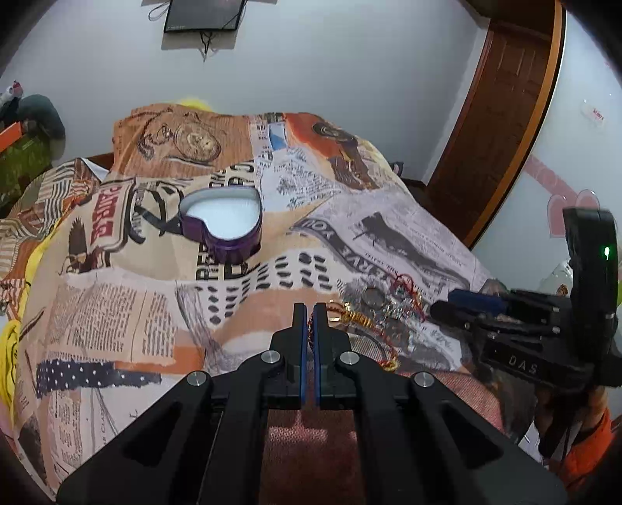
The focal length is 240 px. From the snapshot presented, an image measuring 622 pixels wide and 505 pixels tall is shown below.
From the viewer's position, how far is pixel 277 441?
0.090 metres

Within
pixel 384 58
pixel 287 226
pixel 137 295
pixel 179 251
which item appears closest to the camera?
pixel 137 295

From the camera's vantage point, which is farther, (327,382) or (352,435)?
(352,435)

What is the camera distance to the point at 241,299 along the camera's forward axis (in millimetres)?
186

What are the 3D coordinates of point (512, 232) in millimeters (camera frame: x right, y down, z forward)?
(1007, -89, 885)

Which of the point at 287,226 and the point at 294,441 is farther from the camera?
the point at 287,226

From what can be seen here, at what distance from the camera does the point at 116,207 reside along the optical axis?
221mm

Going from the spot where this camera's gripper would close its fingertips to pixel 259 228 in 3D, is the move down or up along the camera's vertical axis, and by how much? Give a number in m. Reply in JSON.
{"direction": "up", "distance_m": 0.058}

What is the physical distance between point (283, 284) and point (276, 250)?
0.058 metres

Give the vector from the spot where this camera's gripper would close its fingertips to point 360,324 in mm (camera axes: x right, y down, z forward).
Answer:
(36, 21, 40)

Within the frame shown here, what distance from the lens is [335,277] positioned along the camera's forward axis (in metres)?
0.209

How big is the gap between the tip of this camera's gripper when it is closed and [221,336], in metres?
0.077

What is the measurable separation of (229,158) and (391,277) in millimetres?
493

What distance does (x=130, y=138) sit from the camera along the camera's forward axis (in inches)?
15.19

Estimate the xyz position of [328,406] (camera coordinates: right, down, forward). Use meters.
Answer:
(0.005, 0.051, 0.066)

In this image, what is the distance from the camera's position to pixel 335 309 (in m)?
0.179

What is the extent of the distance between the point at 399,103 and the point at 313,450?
1.956 m

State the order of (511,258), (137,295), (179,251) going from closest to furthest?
1. (137,295)
2. (179,251)
3. (511,258)

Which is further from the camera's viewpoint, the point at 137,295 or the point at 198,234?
the point at 198,234

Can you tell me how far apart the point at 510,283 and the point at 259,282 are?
1263mm

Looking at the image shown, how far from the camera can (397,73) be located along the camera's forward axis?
127.4cm

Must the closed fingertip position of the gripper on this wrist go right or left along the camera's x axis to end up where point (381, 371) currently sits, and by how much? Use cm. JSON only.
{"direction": "right", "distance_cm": 2.4}

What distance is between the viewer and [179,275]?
209 millimetres

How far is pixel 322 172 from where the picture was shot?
18.10 inches

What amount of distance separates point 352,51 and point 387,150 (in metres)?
0.882

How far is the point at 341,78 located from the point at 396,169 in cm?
74.0

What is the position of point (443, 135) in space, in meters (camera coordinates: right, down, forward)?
(1.223, -1.072, 1.789)
